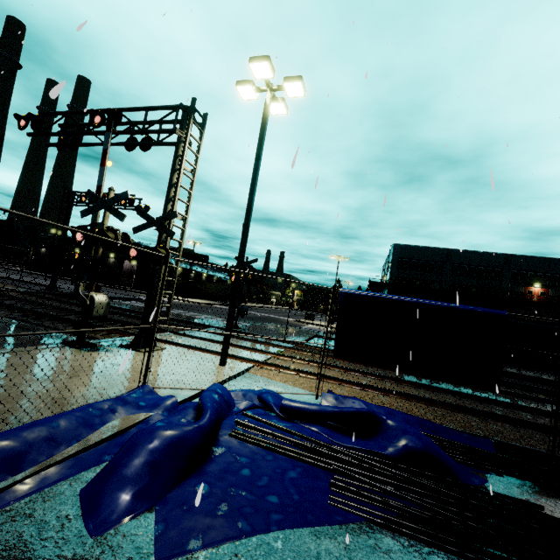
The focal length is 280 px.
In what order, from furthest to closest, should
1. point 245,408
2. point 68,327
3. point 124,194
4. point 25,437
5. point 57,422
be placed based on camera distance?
point 68,327, point 124,194, point 245,408, point 57,422, point 25,437

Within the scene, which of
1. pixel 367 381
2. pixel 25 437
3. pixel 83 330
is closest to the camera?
pixel 25 437

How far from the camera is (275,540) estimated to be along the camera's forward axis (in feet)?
10.1

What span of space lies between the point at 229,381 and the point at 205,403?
337cm

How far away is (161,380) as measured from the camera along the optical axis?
7.00 metres

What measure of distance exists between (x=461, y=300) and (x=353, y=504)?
48.6 meters

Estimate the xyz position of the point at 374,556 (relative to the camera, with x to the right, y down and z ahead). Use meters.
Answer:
(1.04, 3.03, 3.06)

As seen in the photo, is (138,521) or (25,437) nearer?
(138,521)

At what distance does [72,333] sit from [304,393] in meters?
9.78

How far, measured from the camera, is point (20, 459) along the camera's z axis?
3328 millimetres

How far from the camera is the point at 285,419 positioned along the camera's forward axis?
5.82 meters

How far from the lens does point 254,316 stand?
1462 inches

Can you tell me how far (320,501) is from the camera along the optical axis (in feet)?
12.2

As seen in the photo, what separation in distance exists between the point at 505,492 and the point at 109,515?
6.00 m

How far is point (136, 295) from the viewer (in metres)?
40.8

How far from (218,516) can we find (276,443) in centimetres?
176

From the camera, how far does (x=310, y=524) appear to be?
3283 mm

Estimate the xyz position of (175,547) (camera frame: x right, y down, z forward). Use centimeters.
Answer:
(-102, 261, 274)

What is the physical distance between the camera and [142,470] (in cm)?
340

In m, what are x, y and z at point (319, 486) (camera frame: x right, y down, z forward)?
(0.57, 2.97, 4.04)

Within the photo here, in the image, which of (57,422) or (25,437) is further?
(57,422)

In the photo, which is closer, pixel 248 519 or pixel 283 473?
pixel 248 519

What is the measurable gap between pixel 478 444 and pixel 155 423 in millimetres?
6761
